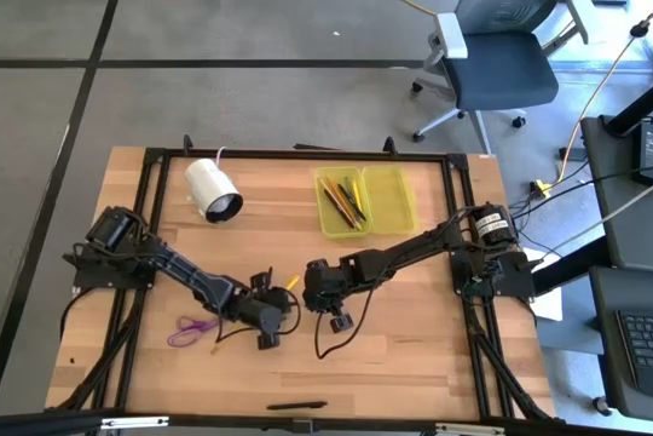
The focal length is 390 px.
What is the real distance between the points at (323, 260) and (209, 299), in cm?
31.6
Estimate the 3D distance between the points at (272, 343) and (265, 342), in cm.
2.1
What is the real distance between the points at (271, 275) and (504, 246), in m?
0.527
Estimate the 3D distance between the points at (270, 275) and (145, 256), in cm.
35.5
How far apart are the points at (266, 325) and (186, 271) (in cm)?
19.9
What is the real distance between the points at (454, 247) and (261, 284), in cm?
46.6
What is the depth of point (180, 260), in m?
0.726
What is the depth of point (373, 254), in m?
0.794
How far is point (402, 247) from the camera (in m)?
0.755
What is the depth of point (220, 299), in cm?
79.3
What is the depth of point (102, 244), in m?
0.676
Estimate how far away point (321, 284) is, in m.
0.805
